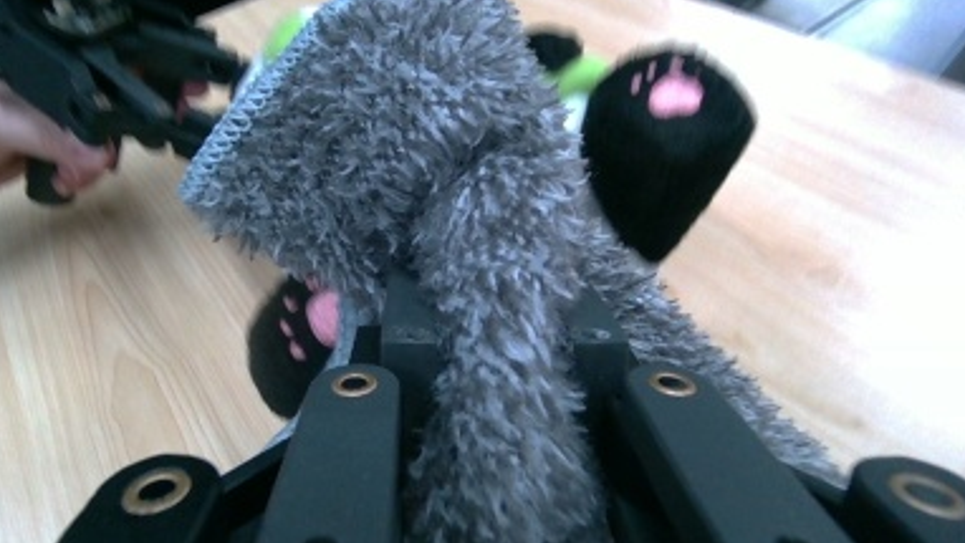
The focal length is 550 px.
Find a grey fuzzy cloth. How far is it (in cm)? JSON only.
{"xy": [387, 160], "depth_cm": 9.4}
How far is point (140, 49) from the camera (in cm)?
25.6
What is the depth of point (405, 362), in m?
0.079
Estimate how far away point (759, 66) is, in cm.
36.1
